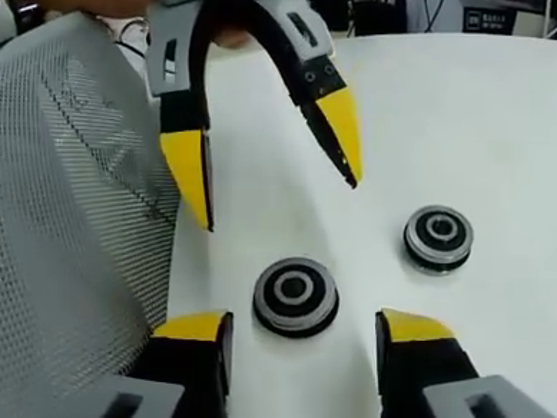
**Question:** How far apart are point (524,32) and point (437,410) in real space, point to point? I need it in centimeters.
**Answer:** 258.5 centimeters

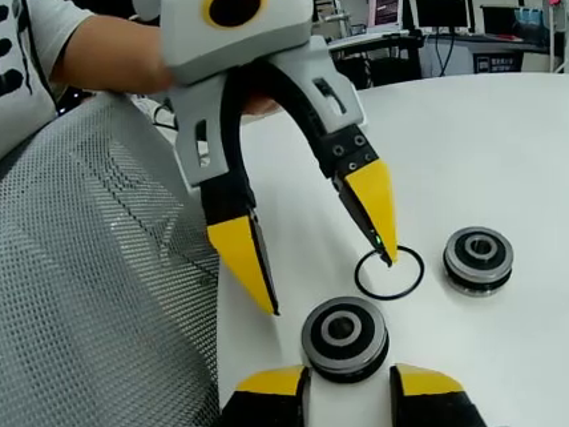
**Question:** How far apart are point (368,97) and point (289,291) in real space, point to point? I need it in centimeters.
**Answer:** 43.9 centimeters

